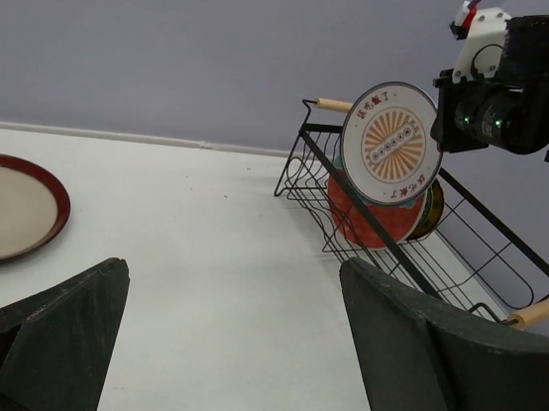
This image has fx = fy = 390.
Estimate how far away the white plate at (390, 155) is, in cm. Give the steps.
Real span ≈ 16.7 cm
Edge pixels: (383, 84), (397, 204)
Span in the image = √((397 − 383)² + (204 − 84)²) = 121 px
Distance = focal length × real span / span in the image = 390 × 16.7 / 121 = 53.8 cm
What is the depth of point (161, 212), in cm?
60.5
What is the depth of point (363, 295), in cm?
12.5
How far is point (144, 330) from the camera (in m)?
0.453
